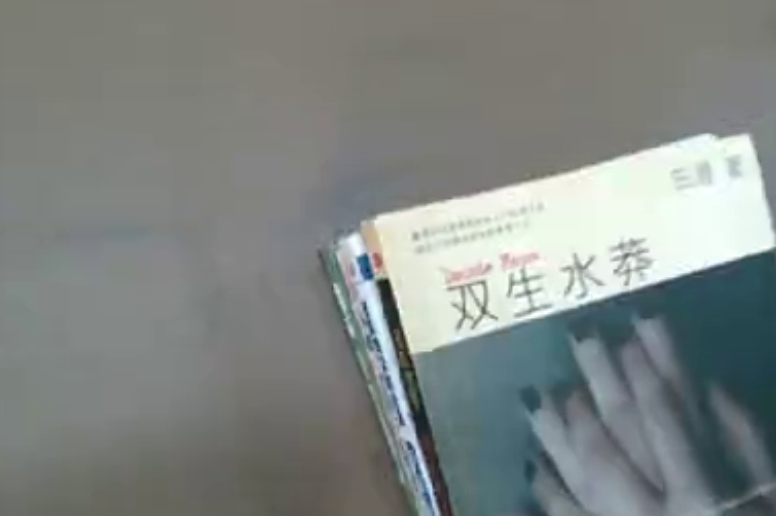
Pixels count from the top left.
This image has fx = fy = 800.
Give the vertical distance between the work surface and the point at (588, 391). It's 2.3 in up.
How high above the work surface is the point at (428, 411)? It's 2.3 in up.
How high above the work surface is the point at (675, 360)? Its height is 2.4 in.
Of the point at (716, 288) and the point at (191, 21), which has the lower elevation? The point at (191, 21) is lower.
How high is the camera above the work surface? It's 12.9 in up.
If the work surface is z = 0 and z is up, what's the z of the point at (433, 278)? It's 2.3 in up.
